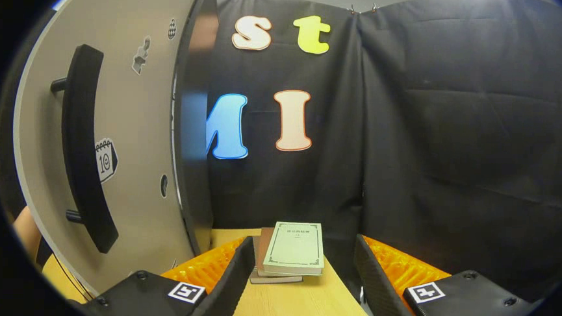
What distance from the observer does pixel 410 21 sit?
59.7cm

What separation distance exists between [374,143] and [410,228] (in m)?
0.414

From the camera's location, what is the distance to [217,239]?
67.7 centimetres

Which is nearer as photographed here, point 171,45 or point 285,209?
point 171,45

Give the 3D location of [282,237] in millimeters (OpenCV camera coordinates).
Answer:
(-1, 271, 585)

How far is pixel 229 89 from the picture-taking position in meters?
0.753

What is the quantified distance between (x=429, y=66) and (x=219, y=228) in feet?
3.664

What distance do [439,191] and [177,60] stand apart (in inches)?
34.34

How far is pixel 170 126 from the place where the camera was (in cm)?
34.9

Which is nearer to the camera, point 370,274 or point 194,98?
point 370,274

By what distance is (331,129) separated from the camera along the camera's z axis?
0.805 metres

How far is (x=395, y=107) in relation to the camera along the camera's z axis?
72.3cm

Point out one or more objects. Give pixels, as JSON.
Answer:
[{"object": "black cloth wall", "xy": [473, 130]}]

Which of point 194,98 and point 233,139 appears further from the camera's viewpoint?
point 233,139

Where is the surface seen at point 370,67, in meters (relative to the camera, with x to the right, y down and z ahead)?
(0.401, -0.473, 0.803)

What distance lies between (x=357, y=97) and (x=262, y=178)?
0.545 metres

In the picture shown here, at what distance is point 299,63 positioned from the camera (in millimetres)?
786

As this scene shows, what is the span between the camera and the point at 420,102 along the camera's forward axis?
62.3cm
